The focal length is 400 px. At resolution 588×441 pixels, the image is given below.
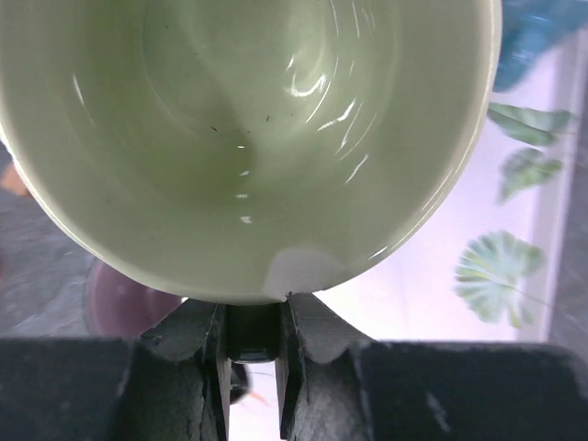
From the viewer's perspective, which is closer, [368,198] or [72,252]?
[368,198]

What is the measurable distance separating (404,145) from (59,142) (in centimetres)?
8.9

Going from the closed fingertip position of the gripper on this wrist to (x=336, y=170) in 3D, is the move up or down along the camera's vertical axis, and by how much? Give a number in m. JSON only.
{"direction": "up", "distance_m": 0.033}

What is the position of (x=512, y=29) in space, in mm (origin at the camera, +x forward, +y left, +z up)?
(263, -137, 121)

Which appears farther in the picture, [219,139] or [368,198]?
[219,139]

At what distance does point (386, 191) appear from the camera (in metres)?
0.112

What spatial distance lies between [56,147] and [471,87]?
98 millimetres

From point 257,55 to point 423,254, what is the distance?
0.228 metres

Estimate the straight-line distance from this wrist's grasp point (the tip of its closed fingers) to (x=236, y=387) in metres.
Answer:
0.190

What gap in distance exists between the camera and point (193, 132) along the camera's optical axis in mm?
132

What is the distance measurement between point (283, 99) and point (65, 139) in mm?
75

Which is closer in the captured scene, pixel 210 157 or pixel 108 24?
pixel 108 24

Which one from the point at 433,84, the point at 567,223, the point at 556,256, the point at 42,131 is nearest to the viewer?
the point at 42,131

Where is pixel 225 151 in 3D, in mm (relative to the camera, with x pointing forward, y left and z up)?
(135, 24, 24)

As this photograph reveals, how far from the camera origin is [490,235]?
322 mm

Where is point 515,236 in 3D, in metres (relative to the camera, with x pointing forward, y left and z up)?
(0.322, -0.171, -0.012)

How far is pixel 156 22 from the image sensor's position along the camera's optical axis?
0.405ft

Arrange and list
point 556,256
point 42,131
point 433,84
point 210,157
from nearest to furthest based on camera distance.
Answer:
point 42,131, point 433,84, point 210,157, point 556,256

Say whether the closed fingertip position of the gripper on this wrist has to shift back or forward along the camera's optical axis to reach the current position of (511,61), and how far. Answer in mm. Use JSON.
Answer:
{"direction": "forward", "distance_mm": 119}

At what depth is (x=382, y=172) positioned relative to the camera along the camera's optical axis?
11.5 cm

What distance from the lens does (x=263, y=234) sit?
0.113 m

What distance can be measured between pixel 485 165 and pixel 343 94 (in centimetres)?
24.1

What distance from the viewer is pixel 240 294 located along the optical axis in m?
0.098

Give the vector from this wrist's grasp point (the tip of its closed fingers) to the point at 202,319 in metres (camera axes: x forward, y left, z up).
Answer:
(-0.062, 0.005, -0.005)

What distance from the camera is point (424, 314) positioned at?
311 millimetres

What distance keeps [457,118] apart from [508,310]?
0.861 ft

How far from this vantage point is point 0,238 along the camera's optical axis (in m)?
0.323
